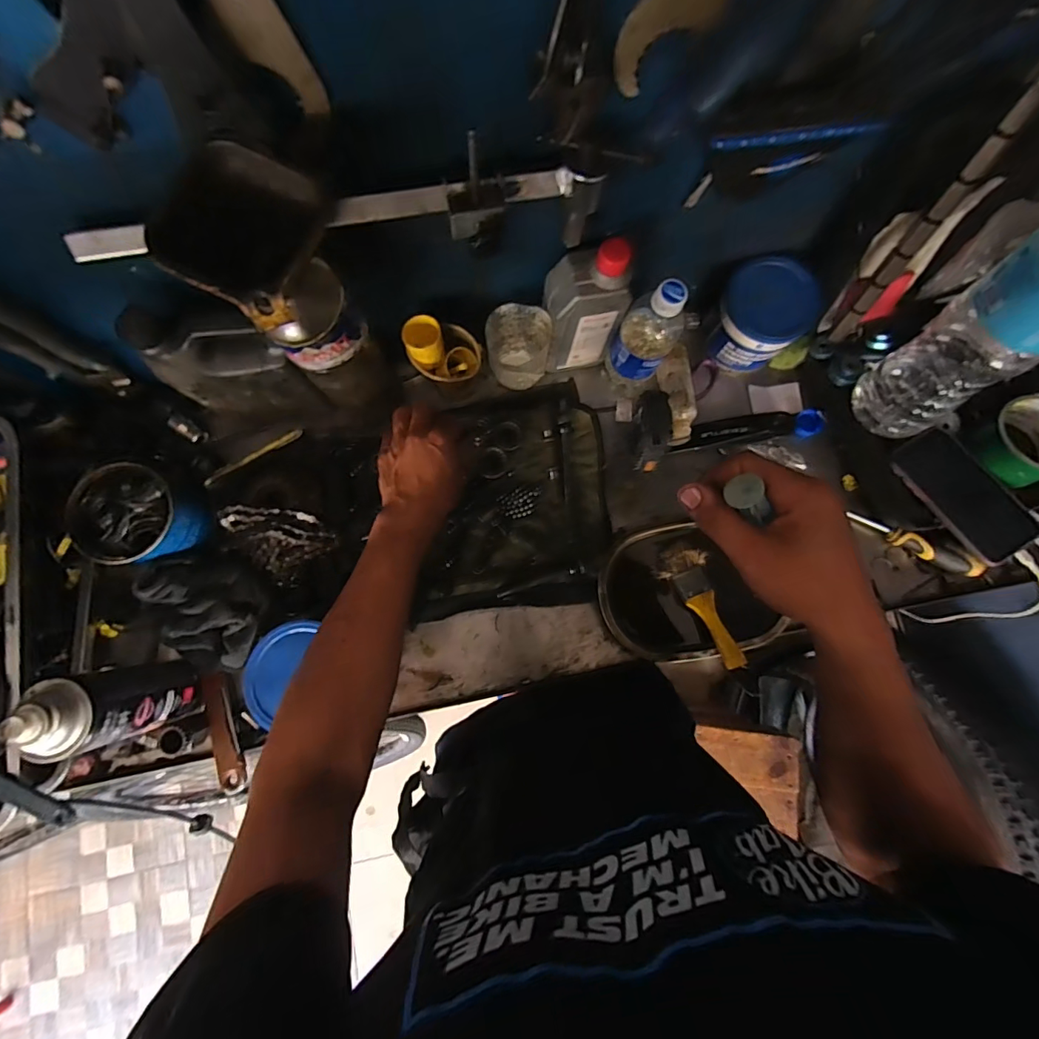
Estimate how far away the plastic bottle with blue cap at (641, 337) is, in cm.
54.7
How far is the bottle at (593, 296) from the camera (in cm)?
53.4
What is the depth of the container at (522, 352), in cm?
56.8
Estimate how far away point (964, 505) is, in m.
0.523
